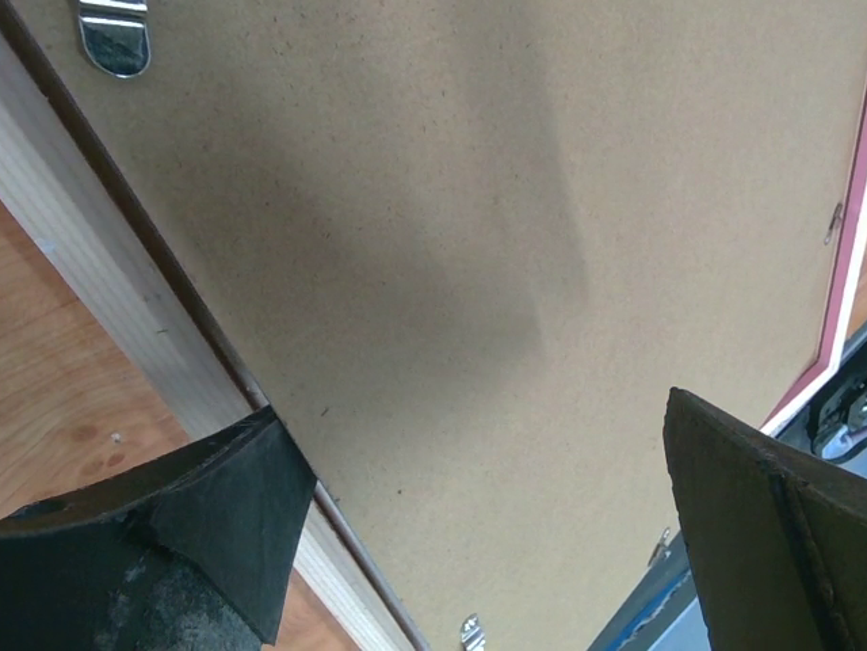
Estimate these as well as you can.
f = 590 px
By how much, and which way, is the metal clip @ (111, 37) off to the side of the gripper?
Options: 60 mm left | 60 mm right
60 mm left
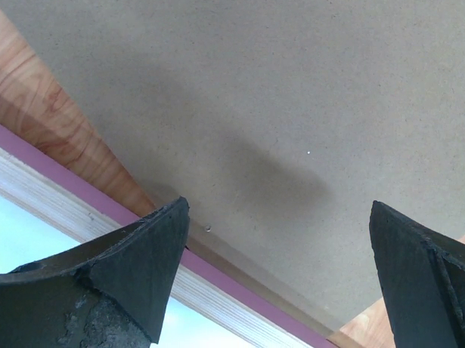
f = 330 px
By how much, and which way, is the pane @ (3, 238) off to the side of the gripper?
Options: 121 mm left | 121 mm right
121 mm left
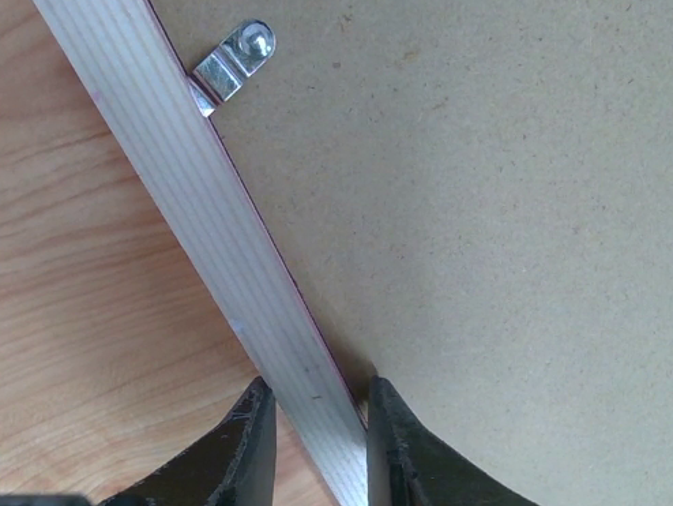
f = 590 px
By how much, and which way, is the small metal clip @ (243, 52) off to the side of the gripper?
15 mm left
